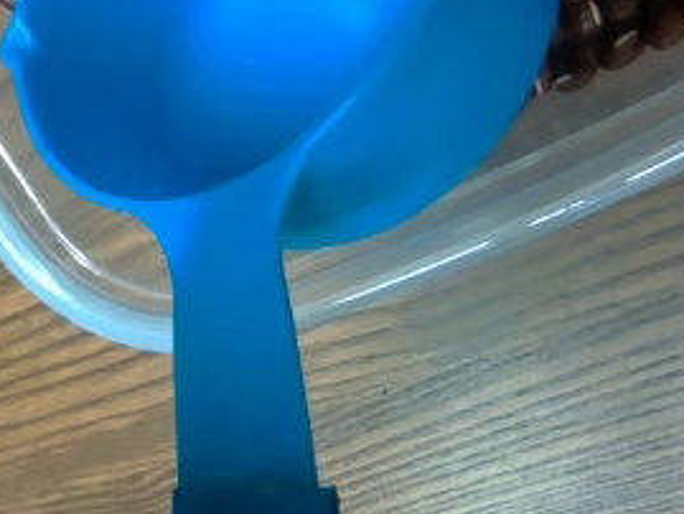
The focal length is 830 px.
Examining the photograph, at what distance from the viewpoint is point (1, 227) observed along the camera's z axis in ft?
0.494

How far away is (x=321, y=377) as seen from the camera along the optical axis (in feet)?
0.775

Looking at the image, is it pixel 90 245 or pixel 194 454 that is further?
pixel 90 245

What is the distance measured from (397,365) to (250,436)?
0.143 meters

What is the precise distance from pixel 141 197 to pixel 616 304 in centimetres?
13.7

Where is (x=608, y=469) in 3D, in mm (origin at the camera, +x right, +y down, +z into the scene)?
(71, 58, 231)

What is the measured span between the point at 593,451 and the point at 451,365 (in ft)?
0.147

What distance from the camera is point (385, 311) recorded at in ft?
0.739

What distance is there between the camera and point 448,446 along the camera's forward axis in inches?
9.34

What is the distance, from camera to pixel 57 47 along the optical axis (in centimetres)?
14.0

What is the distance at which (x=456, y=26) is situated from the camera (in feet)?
0.351

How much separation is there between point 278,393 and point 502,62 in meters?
0.057

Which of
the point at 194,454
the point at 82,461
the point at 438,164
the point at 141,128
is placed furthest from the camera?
the point at 82,461

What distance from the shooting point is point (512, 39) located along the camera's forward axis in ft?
0.388

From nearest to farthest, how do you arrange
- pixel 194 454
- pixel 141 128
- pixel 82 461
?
pixel 194 454 → pixel 141 128 → pixel 82 461

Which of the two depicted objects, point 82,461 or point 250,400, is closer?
point 250,400

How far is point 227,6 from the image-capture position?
0.517ft

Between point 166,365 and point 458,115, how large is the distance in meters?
0.155

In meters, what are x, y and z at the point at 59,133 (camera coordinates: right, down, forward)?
(-0.046, -0.020, 0.132)

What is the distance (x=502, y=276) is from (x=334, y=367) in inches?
2.09

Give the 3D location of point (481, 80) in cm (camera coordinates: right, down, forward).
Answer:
(1.8, -2.3, 11.6)

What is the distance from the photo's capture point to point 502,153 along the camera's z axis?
14.3 cm
